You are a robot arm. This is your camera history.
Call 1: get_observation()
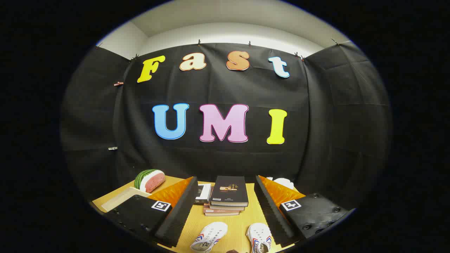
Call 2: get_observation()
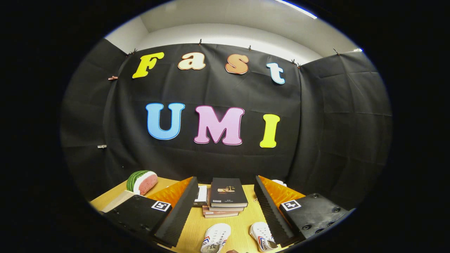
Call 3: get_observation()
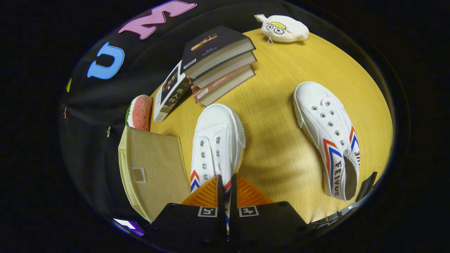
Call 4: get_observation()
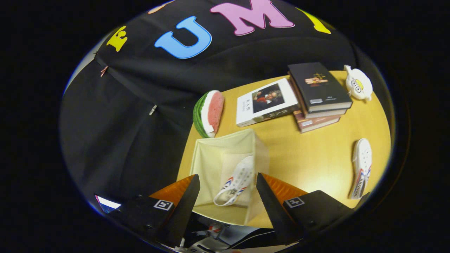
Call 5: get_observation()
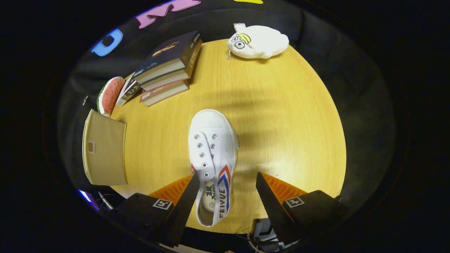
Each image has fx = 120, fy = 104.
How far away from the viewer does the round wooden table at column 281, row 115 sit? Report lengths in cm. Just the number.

23.0

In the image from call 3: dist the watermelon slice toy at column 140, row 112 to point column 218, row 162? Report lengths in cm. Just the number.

55.8

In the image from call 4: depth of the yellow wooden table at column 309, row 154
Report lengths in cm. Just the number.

31.1

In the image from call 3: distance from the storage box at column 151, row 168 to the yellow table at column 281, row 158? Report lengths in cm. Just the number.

28.4

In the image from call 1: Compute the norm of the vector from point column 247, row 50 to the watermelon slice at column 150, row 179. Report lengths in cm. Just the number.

146.4

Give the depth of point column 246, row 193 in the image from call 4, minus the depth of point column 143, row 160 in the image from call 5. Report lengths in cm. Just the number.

8.4

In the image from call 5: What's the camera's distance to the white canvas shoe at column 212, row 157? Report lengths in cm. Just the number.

18.1

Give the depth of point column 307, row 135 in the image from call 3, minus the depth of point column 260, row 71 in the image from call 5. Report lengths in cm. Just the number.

-10.7

